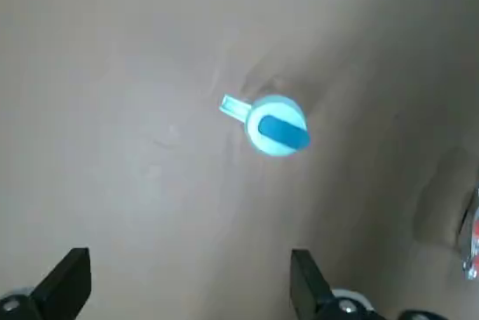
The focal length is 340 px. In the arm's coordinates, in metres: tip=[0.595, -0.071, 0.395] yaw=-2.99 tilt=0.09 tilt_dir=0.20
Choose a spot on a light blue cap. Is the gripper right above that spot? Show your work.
Light blue cap: pixel (278, 124)
Where the gripper would land: (232, 143)
Gap right in the picture ≈ 0.055 m
Gap up in the picture ≈ 0.044 m
Picture right, in the arm's axes = (cos(yaw), sin(yaw)) = (cos(-2.99), sin(-2.99)) = (-0.989, -0.151)
Picture up, in the arm's axes = (-sin(yaw), cos(yaw)) = (0.151, -0.989)
Move = gap right × picture right + gap up × picture up = 0.055 × (-0.989, -0.151) + 0.044 × (0.151, -0.989) = (-0.048, -0.052) m
New position = tip + move = (0.595, -0.071) + (-0.048, -0.052) = (0.547, -0.123) m
Distance to move = √((-0.048)² + (-0.052)²) = 0.071 m
Lined up (within 0.02 m)? 0.071 ≥ 0.02, so no
